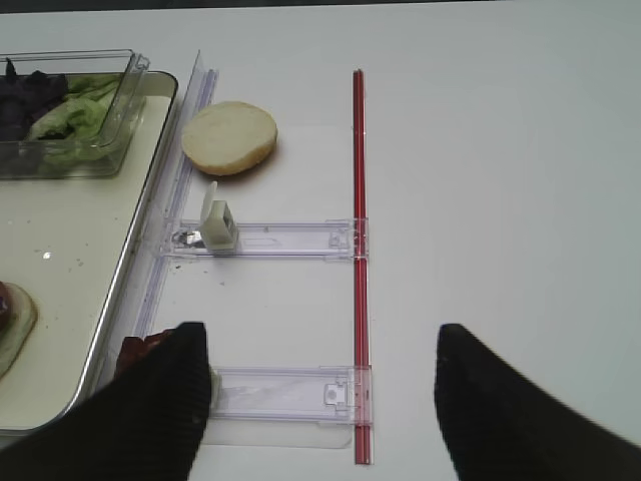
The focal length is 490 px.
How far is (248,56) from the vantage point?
0.567 metres

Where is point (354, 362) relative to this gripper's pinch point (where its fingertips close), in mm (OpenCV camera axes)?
(22, 64, 227)

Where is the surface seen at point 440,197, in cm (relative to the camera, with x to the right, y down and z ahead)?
(10.3, -2.4, 43.1)

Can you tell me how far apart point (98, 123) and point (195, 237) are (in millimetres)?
162

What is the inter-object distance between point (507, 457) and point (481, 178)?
0.388 meters

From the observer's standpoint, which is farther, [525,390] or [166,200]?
[166,200]

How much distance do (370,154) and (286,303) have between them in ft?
0.561

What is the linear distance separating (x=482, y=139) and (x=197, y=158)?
268 mm

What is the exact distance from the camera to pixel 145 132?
0.494m

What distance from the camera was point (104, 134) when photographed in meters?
0.437

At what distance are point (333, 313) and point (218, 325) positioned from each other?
86 millimetres

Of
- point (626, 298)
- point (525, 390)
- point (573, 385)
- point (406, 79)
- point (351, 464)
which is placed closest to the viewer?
point (525, 390)

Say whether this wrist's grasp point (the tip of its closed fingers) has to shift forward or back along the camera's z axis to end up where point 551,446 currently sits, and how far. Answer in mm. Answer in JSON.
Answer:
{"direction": "back", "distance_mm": 50}

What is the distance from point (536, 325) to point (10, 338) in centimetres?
37.8

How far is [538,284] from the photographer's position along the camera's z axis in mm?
377

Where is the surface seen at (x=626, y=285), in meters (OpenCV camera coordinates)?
(0.229, 0.045, 0.373)

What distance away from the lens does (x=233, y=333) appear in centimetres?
36.4

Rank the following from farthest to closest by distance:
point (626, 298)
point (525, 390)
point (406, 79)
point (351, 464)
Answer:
point (406, 79) → point (626, 298) → point (351, 464) → point (525, 390)

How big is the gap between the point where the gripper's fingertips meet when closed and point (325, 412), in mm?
227

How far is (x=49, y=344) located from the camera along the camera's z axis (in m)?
0.364

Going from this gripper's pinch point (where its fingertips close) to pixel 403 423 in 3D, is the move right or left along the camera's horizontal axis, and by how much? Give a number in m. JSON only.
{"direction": "right", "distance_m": 0.052}

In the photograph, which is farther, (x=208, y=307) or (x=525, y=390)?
(x=208, y=307)

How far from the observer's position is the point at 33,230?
16.84 inches

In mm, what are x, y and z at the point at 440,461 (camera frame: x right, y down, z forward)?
(73, 147, 307)

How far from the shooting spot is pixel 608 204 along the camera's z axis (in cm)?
41.7

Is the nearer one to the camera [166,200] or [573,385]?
[573,385]

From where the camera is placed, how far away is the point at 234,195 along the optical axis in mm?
442
